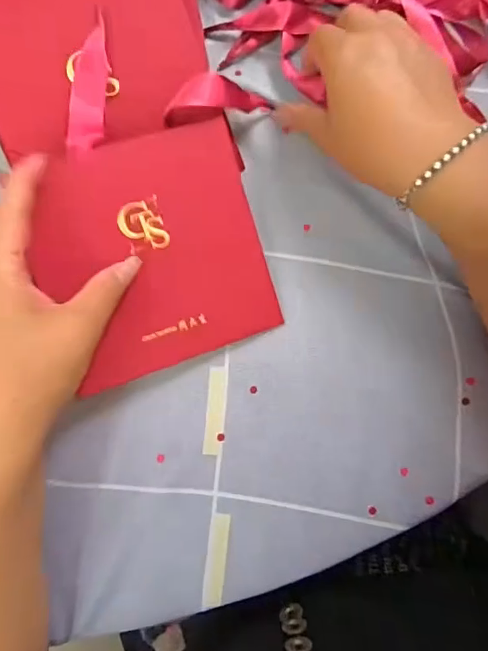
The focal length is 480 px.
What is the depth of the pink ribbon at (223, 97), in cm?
31.4
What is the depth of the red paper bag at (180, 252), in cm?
30.0
